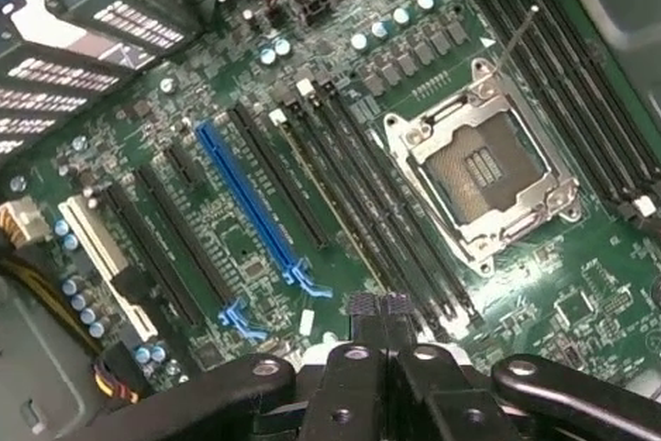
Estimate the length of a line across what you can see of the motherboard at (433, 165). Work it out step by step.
Physical size ≈ 30.3 cm
Endpoints: (135, 356), (608, 54)
Size in pixels = √((608 − 135)² + (356 − 54)²) = 561 px
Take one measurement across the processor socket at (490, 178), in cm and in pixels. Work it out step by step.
Physical size ≈ 8.3 cm
Endpoints: (442, 102), (526, 234)
Size in pixels = √((526 − 442)² + (234 − 102)²) = 156 px
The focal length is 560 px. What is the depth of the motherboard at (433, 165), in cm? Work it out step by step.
Depth = focal length × physical size ÷ size in pixels = 560 × 30.3 ÷ 561 = 30.2 cm
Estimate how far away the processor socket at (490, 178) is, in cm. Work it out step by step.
Depth = focal length × physical size ÷ size in pixels = 560 × 8.3 ÷ 156 = 29.8 cm
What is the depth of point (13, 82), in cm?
21.9
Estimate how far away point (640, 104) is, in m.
0.299
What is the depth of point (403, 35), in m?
0.299
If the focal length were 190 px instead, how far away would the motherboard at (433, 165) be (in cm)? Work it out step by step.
Depth = focal length × physical size ÷ size in pixels = 190 × 30.3 ÷ 561 = 10.3 cm
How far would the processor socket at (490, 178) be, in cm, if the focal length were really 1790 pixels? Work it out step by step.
Depth = focal length × physical size ÷ size in pixels = 1790 × 8.3 ÷ 156 = 95.2 cm
